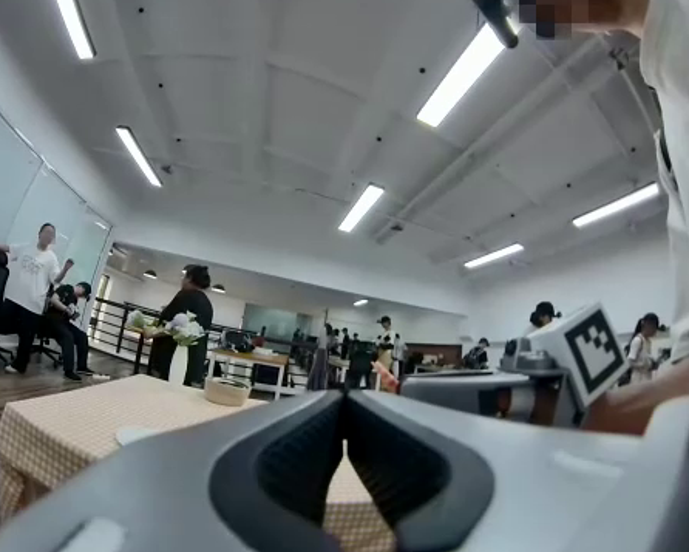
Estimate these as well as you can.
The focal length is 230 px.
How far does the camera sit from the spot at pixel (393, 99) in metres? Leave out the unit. 2.23
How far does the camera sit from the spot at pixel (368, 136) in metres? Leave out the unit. 2.81
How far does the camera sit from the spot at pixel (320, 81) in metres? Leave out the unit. 2.16
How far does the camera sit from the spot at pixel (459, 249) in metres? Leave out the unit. 4.74
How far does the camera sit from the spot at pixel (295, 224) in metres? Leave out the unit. 4.59
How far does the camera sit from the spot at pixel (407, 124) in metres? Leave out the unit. 2.51
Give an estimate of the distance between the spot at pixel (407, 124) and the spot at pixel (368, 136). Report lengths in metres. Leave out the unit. 0.54
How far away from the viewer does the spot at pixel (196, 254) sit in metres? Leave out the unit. 3.86
